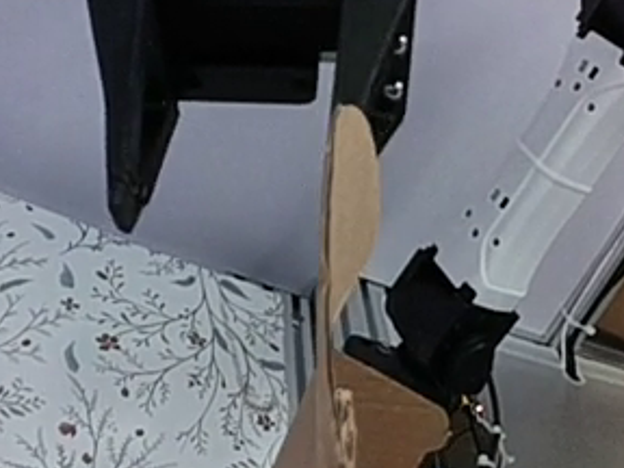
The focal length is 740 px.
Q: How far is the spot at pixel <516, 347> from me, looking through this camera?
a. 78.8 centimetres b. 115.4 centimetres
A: a
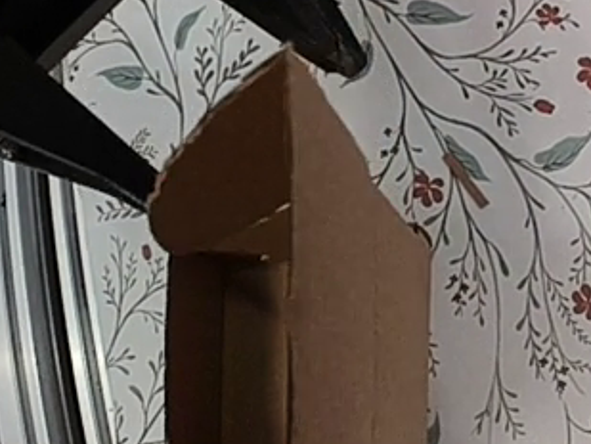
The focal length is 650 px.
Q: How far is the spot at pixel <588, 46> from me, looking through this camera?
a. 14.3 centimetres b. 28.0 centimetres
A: b
